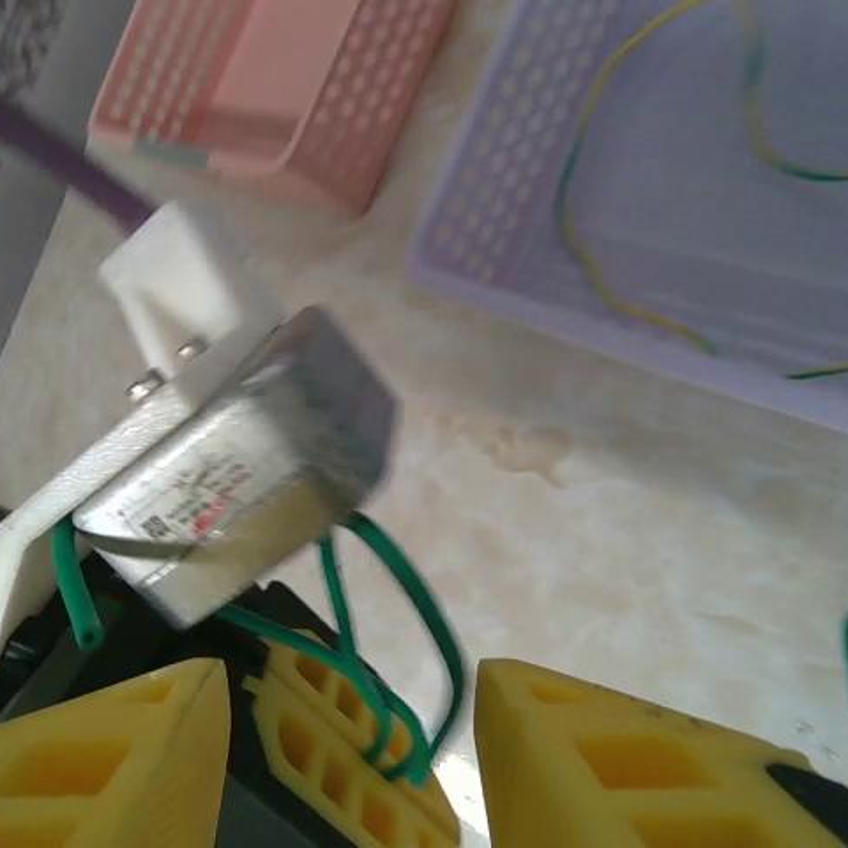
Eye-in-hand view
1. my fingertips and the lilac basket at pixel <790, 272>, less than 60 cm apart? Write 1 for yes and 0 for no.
1
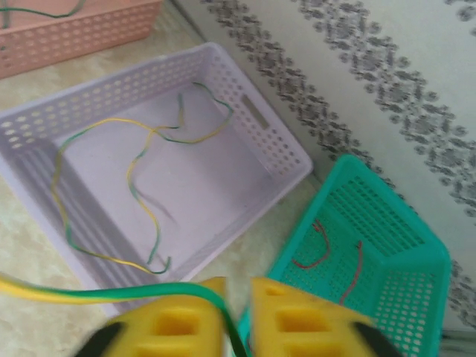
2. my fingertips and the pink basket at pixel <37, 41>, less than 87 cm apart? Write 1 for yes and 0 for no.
1
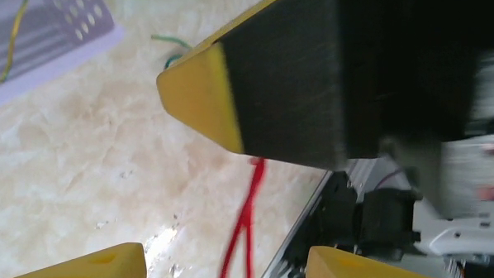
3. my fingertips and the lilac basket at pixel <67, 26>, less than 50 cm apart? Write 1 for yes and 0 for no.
1
